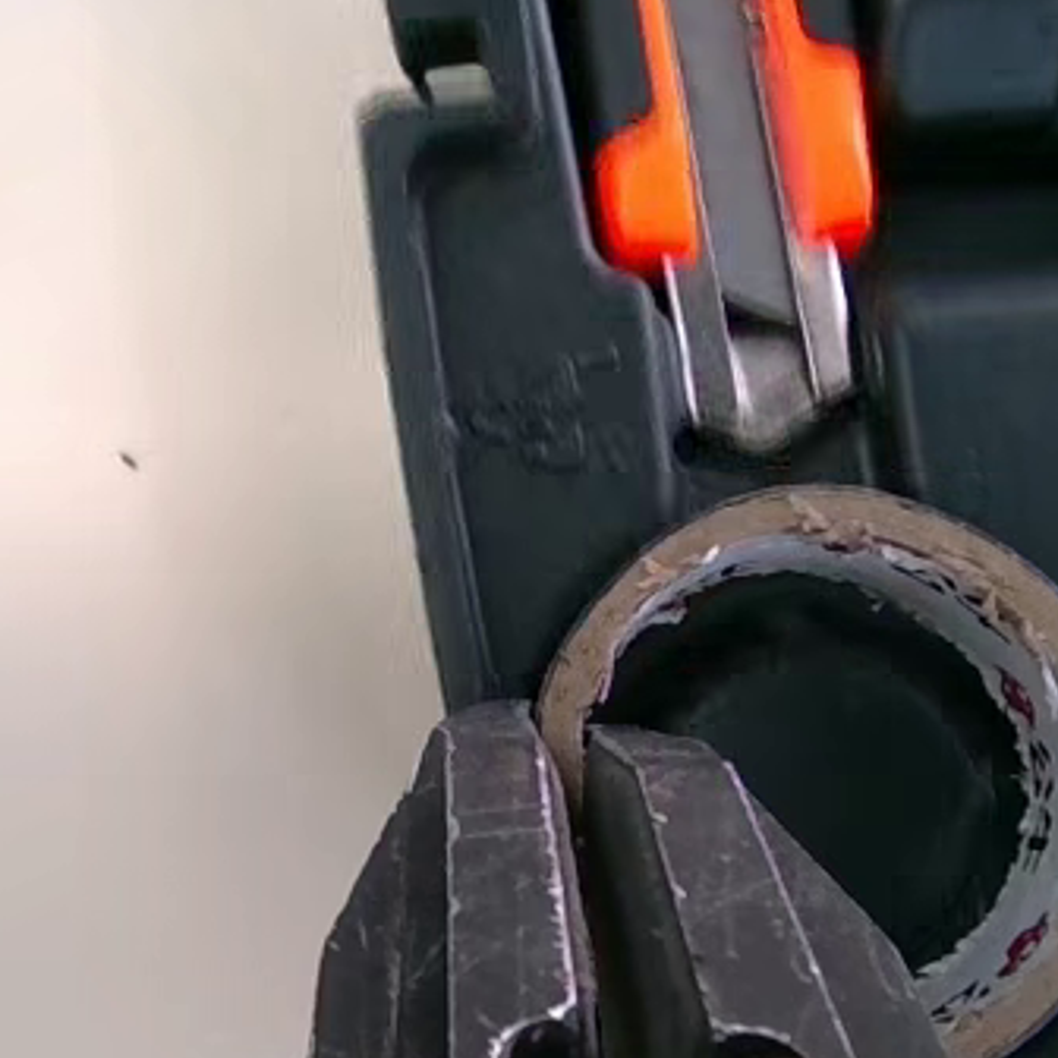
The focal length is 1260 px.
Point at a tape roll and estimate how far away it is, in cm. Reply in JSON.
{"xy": [917, 565], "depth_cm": 10.3}
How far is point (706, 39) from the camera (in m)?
0.119
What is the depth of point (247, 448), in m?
0.137
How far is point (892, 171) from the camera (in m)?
0.126
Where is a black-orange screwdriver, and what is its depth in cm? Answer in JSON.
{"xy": [722, 80], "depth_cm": 11.9}
